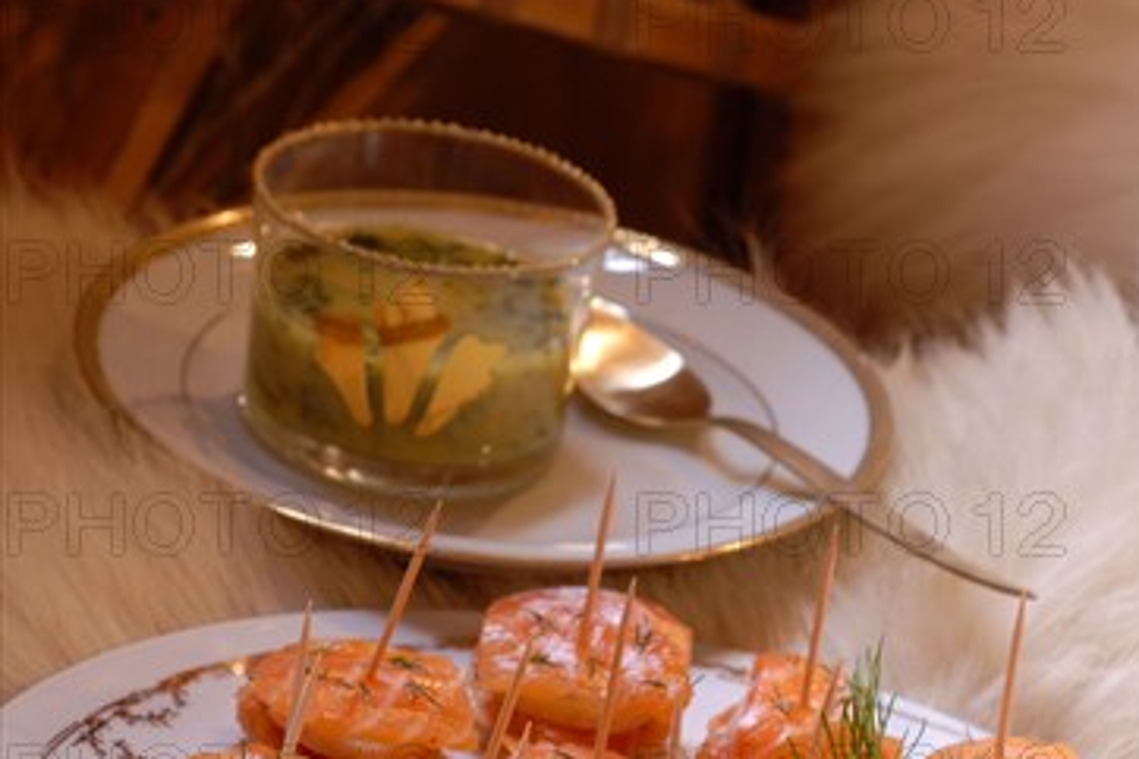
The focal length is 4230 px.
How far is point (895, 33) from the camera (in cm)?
117.4
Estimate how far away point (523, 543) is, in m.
0.977
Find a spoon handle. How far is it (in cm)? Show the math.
Pixel: (829, 496)
Opposite edges: (709, 417), (1033, 599)
Apparent span = √((1033 - 709)² + (599 - 417)²) = 372 px
Real span ≈ 8.8 cm
Depth = focal length · real span / apparent span = 4230 · 8.8 / 372 = 100.1 cm
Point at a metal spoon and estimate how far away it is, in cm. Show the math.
Pixel: (687, 404)
Opposite edges: (580, 338), (1030, 596)
Apparent span = √((1030 - 580)² + (596 - 338)²) = 519 px
Real span ≈ 12.9 cm
Depth = focal length · real span / apparent span = 4230 · 12.9 / 519 = 105.1 cm
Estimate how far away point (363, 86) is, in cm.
125.6
